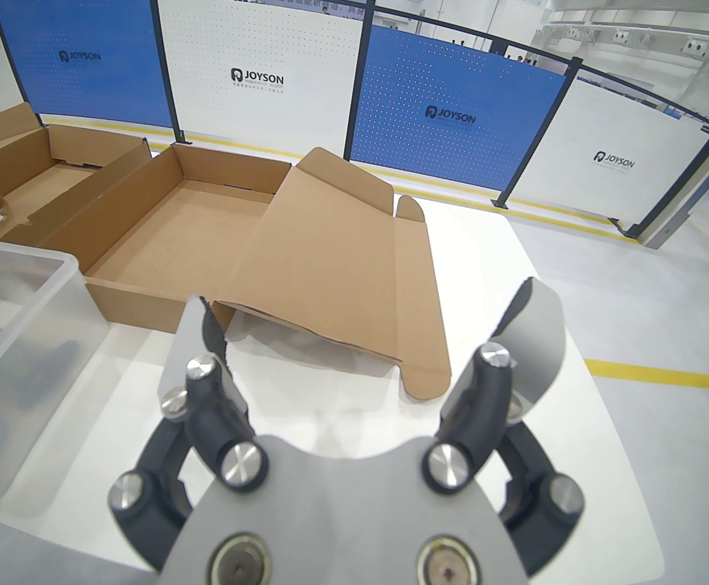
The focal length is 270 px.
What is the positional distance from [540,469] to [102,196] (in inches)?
19.33

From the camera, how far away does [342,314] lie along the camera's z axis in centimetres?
31.2

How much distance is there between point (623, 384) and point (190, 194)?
6.552ft

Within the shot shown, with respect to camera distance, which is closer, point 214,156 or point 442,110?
point 214,156

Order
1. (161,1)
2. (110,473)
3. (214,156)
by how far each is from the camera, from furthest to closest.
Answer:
(161,1), (214,156), (110,473)

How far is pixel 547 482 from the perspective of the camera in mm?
65

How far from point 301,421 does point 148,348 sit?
0.590 ft

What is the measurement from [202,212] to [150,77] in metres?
2.55

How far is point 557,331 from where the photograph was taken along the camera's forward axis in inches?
3.31

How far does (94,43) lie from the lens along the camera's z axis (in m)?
1.72

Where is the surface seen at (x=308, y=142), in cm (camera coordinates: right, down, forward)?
(-39.3, -128.5, 226.4)

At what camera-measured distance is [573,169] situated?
219.4cm

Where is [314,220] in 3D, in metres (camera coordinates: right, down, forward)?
(-0.058, -0.104, 0.391)

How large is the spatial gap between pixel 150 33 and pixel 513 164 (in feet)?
9.85

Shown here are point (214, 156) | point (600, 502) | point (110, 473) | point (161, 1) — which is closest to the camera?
point (110, 473)

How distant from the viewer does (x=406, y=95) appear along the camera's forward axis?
1954mm

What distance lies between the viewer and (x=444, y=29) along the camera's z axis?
1.71m

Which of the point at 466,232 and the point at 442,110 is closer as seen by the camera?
the point at 466,232

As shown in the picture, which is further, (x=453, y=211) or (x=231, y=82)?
(x=231, y=82)

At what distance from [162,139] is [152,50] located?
65.9 cm

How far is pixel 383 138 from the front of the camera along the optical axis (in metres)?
2.20

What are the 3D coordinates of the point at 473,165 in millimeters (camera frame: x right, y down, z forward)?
(1037, -1099, 2295)

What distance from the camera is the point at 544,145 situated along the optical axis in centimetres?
209.6
